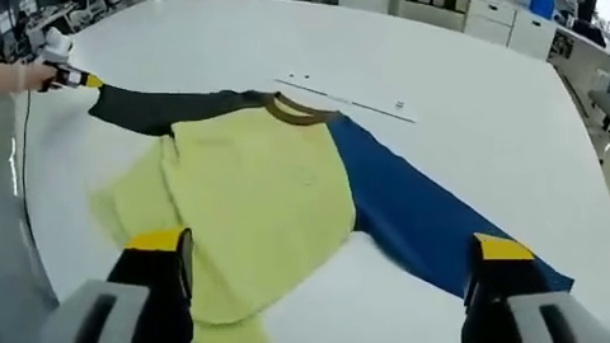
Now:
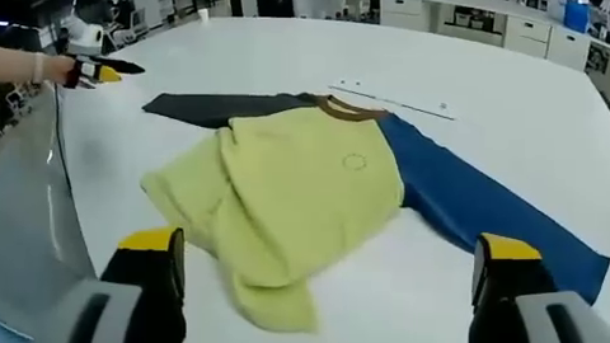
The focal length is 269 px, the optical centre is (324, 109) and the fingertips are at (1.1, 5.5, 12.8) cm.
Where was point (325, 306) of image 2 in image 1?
[278, 340]
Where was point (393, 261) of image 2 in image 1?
[345, 291]
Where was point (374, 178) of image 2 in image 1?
[324, 195]
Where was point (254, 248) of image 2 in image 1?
[200, 279]
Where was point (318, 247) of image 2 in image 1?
[266, 277]
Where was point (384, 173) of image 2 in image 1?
[334, 189]
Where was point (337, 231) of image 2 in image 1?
[285, 259]
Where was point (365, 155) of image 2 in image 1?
[314, 167]
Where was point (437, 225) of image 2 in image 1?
[392, 251]
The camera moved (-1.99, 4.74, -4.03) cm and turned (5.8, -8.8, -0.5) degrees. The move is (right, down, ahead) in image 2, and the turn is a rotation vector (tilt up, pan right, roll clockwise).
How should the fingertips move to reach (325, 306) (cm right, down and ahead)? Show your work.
Same point in image 1: (278, 340)
Lens distortion: too large to triangulate
Estimated depth ≈ 19.9 cm
Right of the camera ≈ 0.1 cm
Down from the camera ≈ 18.2 cm
From the fingertips = (right, down, depth) - fingertips = (0.1, 18.2, 19.9) - (1.1, 5.5, 12.8) = (-1.0, 12.7, 7.1) cm
Between the fingers? no
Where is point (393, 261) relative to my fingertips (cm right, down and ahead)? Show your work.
Same point in image 1: (345, 291)
Lens distortion: too large to triangulate
Estimated depth ≈ 23.8 cm
Right of the camera ≈ 7.0 cm
Down from the camera ≈ 15.6 cm
From the fingertips = (right, down, depth) - fingertips = (7.0, 15.6, 23.8) - (1.1, 5.5, 12.8) = (5.9, 10.1, 11.0) cm
Between the fingers? no
